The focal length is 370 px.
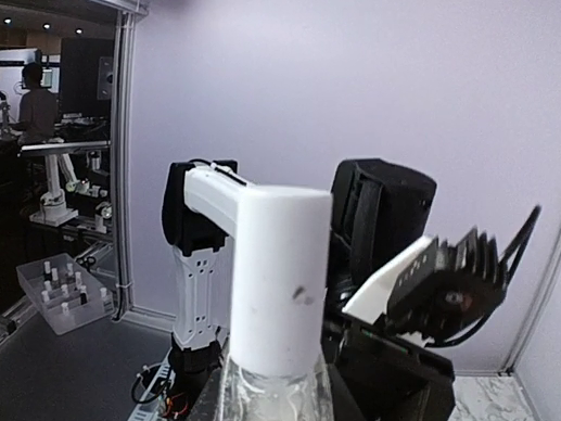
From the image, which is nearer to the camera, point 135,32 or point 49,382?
point 49,382

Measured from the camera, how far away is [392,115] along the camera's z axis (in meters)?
0.691

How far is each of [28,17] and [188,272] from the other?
14.784ft

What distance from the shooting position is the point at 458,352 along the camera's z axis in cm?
82.9

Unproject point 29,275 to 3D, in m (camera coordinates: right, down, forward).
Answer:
(-0.688, 0.186, 0.863)

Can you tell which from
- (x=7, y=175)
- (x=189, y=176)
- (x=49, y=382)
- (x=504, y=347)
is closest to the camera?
(x=189, y=176)

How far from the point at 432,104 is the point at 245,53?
1.246ft

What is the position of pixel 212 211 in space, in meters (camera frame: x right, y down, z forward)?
(-0.079, 0.001, 0.427)

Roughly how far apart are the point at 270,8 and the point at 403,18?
0.847 feet

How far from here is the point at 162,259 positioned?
839mm

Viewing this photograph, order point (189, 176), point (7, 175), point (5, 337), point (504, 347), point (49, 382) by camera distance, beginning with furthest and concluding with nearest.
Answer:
point (7, 175) → point (504, 347) → point (5, 337) → point (49, 382) → point (189, 176)

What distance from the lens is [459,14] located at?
61.2 centimetres

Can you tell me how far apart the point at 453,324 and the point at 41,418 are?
0.709 metres

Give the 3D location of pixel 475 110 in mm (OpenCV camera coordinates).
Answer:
(396, -198, 668)

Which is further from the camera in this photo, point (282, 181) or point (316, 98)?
point (282, 181)

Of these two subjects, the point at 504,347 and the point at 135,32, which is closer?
the point at 135,32

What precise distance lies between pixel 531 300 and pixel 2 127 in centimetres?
408.3

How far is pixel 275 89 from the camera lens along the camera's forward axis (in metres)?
0.698

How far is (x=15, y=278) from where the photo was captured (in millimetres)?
2183

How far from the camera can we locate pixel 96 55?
0.803 meters

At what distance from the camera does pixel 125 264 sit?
2.786 ft

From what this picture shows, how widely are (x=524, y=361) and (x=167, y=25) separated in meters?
1.158

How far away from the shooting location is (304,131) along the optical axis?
2.356ft
